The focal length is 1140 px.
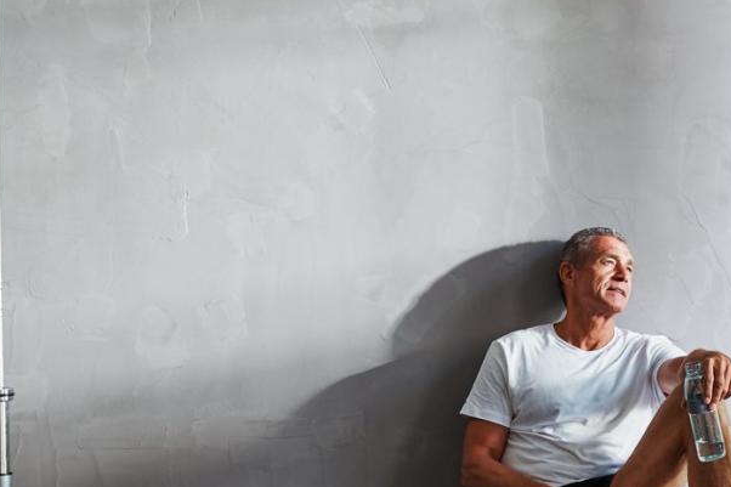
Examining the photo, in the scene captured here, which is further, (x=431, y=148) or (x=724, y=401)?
(x=431, y=148)

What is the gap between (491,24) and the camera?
10.5 feet

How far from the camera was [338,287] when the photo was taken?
10.6 feet

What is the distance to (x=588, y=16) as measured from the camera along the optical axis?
318cm

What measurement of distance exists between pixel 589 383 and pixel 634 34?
986 mm

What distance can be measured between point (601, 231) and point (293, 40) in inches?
40.1

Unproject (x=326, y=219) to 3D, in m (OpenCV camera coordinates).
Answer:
(-0.11, -0.07, 3.23)

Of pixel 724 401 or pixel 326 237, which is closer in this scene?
pixel 724 401

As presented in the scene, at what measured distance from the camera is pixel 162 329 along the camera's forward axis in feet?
10.7

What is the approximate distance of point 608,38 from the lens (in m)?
3.17

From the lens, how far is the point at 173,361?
10.7ft

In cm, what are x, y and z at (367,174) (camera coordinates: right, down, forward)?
(1, -19, 322)

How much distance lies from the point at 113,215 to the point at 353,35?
844 millimetres

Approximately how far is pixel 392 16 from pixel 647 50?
724 millimetres

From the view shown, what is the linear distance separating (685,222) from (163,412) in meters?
1.56

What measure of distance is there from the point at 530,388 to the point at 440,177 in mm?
641

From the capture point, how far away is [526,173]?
318cm

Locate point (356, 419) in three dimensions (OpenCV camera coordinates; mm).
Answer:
(-24, 493, 3208)

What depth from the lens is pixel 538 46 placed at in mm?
3184

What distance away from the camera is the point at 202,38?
3278 millimetres
